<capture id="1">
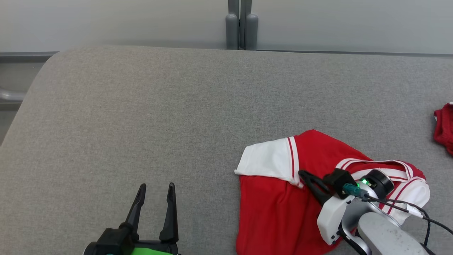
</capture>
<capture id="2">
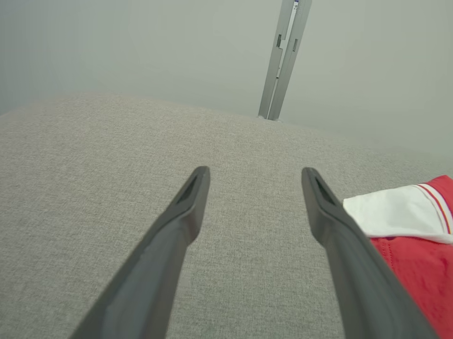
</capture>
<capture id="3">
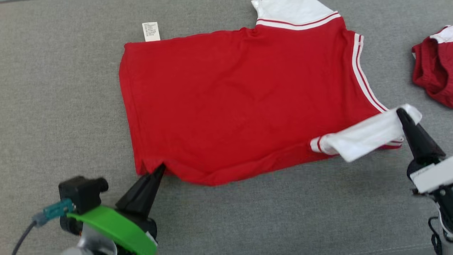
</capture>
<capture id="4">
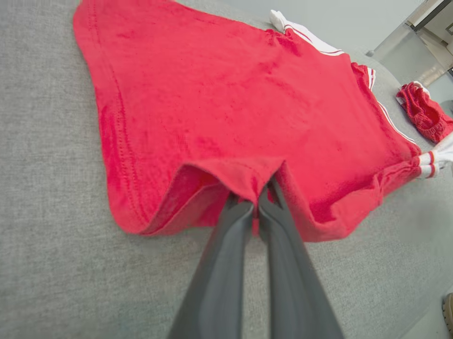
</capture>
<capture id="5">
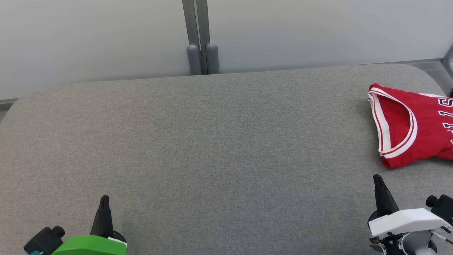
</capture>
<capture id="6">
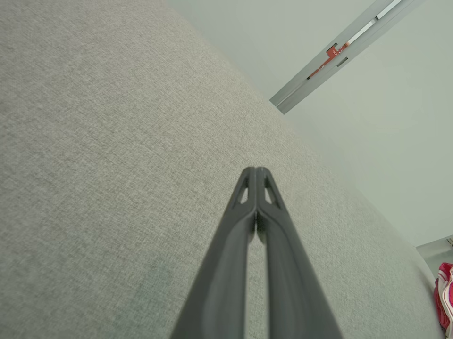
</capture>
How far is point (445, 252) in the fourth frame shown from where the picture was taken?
~28.8 centimetres
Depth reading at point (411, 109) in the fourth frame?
~40.2 centimetres
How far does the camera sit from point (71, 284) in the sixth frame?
~12.8 centimetres
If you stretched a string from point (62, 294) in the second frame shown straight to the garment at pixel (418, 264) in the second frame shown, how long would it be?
~28.8 centimetres
